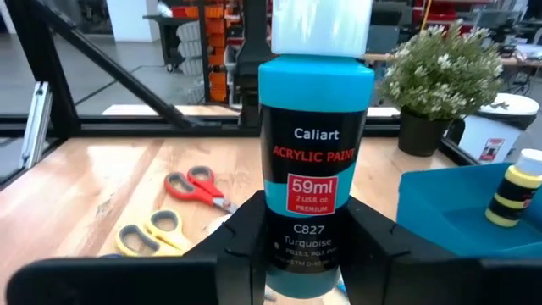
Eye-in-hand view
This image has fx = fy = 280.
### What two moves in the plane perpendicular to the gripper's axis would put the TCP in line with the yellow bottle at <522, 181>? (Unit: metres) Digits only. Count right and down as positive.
[0.280, 0.085]

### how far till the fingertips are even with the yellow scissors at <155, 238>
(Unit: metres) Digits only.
0.160

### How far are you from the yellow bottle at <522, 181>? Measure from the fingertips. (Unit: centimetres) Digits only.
35.0

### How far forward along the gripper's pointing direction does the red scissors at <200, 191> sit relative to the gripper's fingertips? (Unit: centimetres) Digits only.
24.7

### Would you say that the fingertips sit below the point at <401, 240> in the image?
no

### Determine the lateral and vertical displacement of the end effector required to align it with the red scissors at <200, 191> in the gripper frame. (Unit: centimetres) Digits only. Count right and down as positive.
[-11.3, 12.7]

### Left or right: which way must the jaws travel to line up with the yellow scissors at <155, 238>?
left

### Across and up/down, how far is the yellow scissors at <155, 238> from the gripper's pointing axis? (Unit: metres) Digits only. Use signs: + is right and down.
[-0.143, 0.141]

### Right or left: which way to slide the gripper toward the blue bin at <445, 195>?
right

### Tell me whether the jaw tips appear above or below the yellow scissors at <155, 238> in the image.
above

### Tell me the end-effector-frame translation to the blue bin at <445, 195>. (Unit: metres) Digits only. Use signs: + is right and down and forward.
[0.217, 0.121, 0.225]

